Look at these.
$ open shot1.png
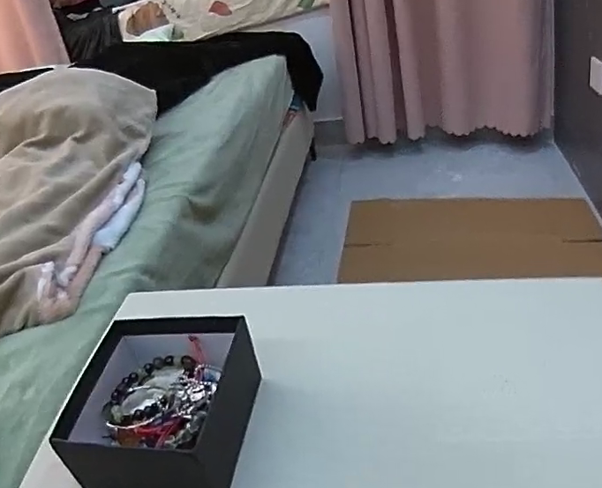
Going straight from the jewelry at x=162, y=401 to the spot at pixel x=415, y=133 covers 1569 mm.
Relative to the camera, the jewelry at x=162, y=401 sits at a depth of 343 mm.
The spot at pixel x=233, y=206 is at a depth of 934 mm.
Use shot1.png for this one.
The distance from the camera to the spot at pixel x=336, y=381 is 375 mm.
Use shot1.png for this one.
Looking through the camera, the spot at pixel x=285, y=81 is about 1402 mm away.
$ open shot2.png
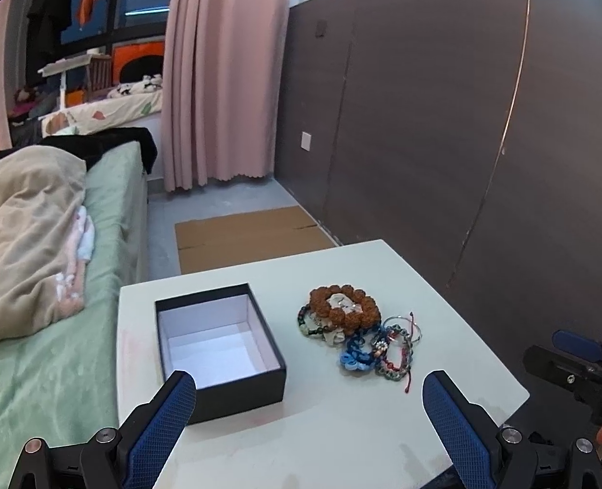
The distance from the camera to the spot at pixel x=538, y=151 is 479 mm.
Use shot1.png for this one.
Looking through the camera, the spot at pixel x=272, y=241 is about 1175 mm away.
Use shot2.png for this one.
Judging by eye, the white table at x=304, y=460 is 205 mm from the camera.
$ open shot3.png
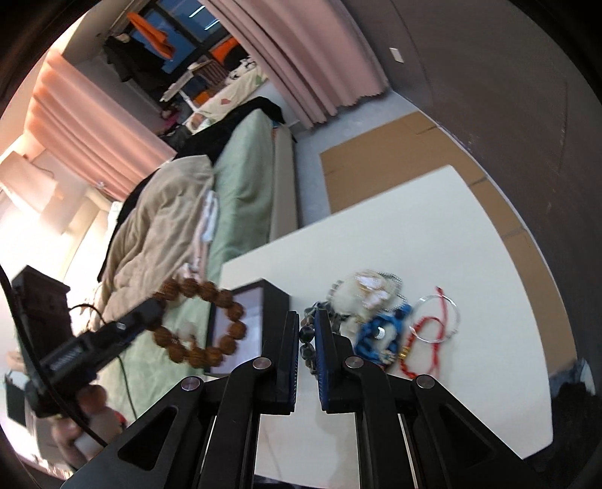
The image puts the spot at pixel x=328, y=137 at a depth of 1373 mm.
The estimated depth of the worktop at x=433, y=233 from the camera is 241 mm.
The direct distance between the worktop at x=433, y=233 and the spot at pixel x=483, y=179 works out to 725 mm.
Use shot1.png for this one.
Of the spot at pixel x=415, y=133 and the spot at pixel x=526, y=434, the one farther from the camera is the spot at pixel x=415, y=133.
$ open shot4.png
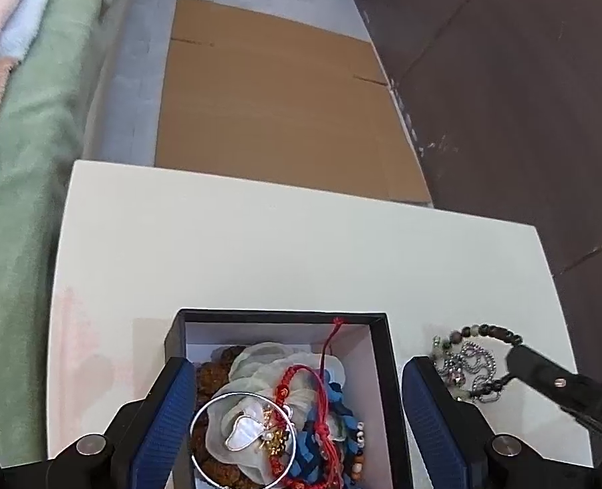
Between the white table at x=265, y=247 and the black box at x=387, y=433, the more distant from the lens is the white table.
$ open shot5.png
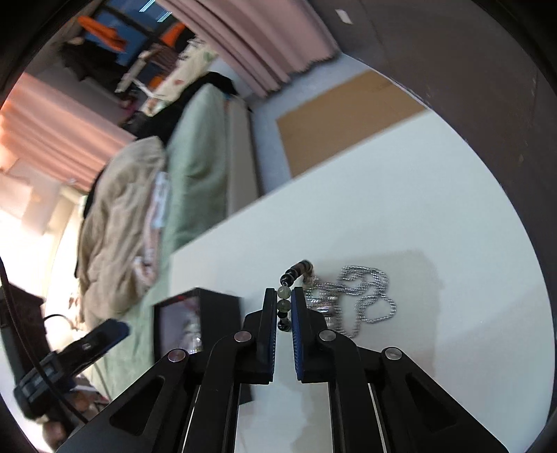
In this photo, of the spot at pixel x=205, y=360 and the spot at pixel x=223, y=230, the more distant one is the spot at pixel x=223, y=230.
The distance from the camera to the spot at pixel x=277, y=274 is 210 mm.
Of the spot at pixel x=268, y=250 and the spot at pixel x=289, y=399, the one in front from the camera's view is the spot at pixel x=289, y=399.
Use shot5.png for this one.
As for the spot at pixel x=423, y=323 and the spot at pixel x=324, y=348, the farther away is the spot at pixel x=423, y=323.
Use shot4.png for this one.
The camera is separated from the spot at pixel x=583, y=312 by 633 mm.
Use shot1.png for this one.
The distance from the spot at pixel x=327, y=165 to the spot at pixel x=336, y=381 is 1497 mm.
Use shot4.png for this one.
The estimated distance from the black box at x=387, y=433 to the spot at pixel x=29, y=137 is 291 mm.
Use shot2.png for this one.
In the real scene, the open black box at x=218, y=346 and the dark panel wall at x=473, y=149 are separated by 738 mm, point to point.
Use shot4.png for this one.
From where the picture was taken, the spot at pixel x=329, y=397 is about 198 mm away.
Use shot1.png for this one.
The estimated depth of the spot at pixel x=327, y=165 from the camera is 1825 mm.
